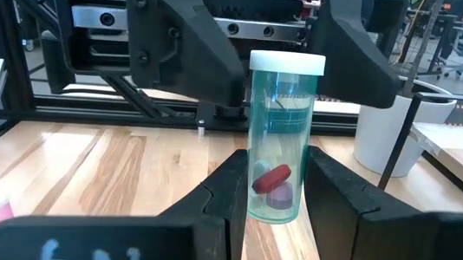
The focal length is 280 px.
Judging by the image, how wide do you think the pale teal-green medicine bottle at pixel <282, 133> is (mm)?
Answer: around 23 millimetres
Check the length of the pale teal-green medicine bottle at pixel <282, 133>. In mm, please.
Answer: around 67 millimetres
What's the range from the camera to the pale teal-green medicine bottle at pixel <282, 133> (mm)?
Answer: around 102 millimetres
